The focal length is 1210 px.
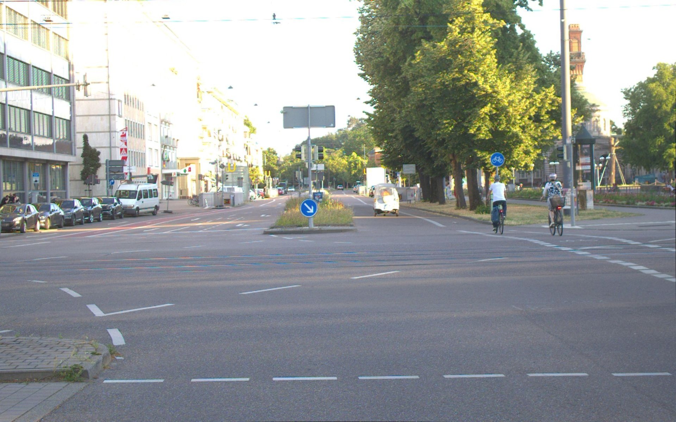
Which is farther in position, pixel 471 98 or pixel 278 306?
pixel 471 98

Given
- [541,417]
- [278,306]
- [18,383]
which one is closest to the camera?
[541,417]

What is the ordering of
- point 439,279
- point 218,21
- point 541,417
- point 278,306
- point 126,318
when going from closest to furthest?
1. point 541,417
2. point 126,318
3. point 278,306
4. point 439,279
5. point 218,21

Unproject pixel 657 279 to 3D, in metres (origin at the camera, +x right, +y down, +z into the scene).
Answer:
(5.03, 1.13, 18.87)

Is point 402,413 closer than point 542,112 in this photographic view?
Yes

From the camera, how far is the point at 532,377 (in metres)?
10.1

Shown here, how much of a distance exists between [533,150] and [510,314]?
150ft

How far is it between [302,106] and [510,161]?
1074 cm

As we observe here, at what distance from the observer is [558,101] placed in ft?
199

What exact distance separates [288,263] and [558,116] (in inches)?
1543

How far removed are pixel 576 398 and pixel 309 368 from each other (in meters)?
2.54

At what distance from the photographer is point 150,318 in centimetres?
1476

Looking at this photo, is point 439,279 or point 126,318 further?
point 439,279

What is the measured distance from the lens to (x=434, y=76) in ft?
204

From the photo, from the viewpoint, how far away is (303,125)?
4626 centimetres

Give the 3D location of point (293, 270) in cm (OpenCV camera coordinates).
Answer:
(-78, 116, 2218)

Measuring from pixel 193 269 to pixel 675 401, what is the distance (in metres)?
14.9

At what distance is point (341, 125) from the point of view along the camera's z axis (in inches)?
1819

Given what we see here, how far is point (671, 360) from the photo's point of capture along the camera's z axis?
1102 centimetres

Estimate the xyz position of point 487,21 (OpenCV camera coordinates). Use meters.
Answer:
(7.44, -9.03, 59.25)

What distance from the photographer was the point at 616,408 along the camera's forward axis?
28.4 feet

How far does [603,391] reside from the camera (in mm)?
9375

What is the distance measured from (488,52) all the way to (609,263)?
37759 millimetres
